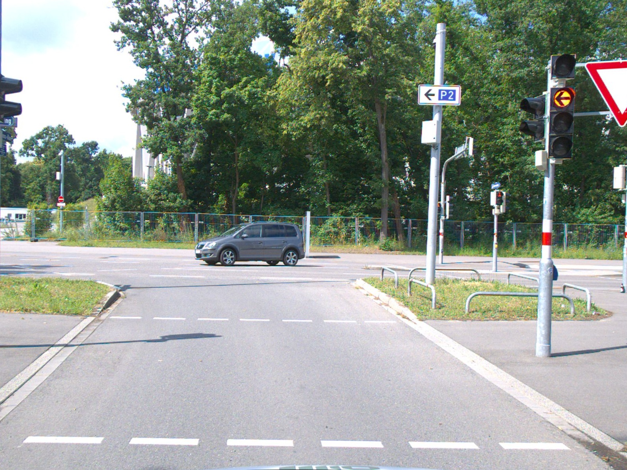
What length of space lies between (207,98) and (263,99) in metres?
3.74

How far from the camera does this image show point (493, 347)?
8.31 metres

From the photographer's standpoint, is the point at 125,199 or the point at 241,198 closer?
the point at 125,199

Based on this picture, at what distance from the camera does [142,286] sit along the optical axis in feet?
48.0

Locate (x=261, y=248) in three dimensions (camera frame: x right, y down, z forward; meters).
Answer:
(-2.02, 0.48, 24.26)

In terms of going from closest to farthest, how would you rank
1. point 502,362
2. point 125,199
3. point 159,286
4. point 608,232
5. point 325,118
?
point 502,362
point 159,286
point 325,118
point 125,199
point 608,232

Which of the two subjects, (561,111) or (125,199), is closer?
(561,111)

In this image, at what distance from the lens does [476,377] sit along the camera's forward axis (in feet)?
21.9

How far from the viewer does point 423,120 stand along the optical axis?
49.5m

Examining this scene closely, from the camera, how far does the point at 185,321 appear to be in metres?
9.86

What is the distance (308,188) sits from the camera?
4393 centimetres

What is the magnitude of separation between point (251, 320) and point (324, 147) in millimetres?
33600

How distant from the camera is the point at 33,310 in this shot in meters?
10.2

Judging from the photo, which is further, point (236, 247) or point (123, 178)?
point (123, 178)

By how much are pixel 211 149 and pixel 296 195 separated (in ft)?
22.8

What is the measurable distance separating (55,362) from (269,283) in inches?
362

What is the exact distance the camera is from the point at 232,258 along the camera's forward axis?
931 inches

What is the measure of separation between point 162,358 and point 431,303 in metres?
6.04

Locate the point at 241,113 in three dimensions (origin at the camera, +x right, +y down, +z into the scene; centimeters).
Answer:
(-468, -751, 4078)

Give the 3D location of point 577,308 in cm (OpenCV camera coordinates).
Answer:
(465, 124, 1131)

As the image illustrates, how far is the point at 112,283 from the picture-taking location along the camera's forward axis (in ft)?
48.8

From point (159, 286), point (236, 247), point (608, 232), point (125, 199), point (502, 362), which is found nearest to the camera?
point (502, 362)

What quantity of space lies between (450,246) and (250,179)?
1605 cm
